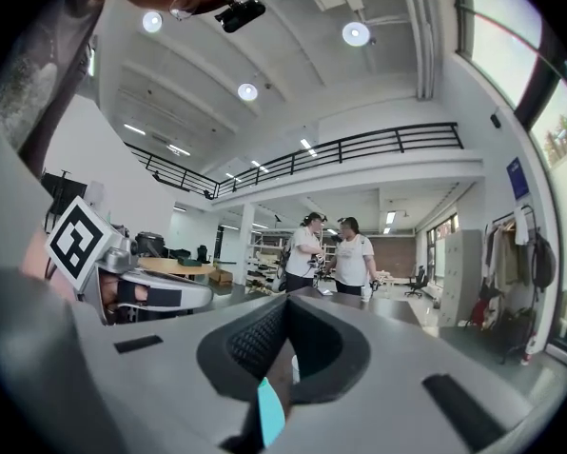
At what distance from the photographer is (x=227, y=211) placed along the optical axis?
551.5 cm

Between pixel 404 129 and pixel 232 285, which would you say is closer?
pixel 404 129

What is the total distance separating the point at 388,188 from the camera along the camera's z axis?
2.612 meters

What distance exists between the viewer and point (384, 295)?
3523mm

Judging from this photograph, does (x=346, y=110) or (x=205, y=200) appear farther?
(x=205, y=200)

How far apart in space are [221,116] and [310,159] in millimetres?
3317

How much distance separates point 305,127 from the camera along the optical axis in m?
3.616

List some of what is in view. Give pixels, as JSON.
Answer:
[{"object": "teal container", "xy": [269, 412]}]

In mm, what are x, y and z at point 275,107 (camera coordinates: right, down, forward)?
(-270, -3685, 3637)

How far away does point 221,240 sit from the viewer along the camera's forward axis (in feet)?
18.121

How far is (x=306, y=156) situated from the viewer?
336.1 centimetres

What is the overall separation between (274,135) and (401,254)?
6005 mm

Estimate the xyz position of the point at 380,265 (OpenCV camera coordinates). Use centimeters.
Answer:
(368.9, 146.6, 475.0)

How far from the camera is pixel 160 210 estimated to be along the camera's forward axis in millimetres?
2821

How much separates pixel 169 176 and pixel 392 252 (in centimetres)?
870.2

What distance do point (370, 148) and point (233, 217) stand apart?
5195 mm

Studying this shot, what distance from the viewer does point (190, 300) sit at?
144 mm

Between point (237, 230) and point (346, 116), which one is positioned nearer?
point (346, 116)
